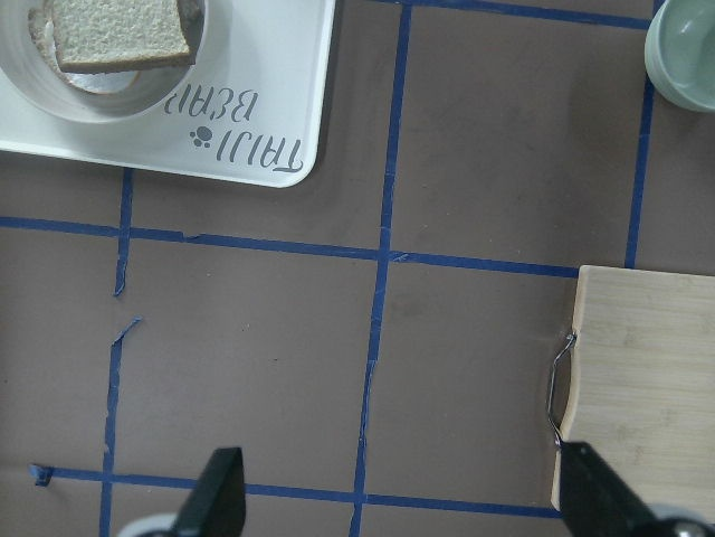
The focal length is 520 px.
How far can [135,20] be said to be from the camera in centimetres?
43.6

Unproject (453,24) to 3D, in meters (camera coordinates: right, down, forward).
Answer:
(0.086, -0.225, 0.479)

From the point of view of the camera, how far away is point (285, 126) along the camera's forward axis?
482 millimetres

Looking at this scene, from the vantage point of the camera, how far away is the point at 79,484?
19.69 inches

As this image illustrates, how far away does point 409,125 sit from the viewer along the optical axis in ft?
1.590

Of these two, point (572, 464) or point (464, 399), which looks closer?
point (572, 464)

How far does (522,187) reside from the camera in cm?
49.0

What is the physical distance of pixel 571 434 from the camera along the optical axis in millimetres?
490

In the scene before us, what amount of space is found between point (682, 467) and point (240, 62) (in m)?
0.564

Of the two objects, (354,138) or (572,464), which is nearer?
(572,464)

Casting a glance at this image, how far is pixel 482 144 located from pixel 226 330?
0.298 m

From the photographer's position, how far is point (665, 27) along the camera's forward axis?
452mm

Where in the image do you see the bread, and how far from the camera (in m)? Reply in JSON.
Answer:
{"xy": [116, 28], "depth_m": 0.434}

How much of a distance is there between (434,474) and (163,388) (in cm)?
27.3

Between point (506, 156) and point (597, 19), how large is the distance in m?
0.151

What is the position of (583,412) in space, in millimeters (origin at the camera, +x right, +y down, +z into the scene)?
(210, 135, 488)

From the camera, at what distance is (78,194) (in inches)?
18.95
